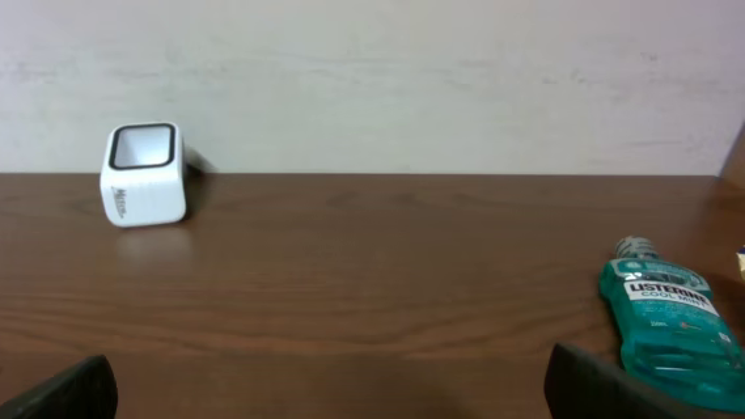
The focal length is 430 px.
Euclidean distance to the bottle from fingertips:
306 millimeters
